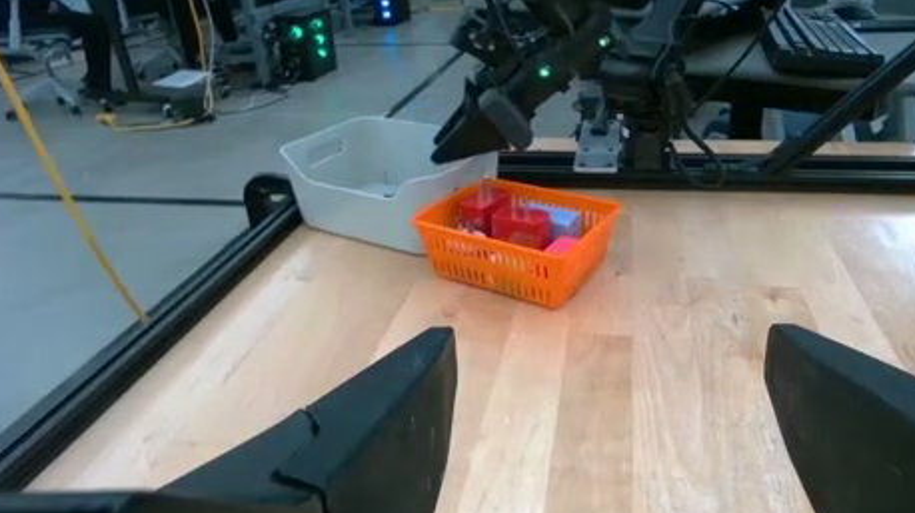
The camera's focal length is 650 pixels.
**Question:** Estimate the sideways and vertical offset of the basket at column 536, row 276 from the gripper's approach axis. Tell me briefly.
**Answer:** It's 21mm to the left and 150mm down.

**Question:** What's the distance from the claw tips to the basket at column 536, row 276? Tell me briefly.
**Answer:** About 402mm from the basket at column 536, row 276.

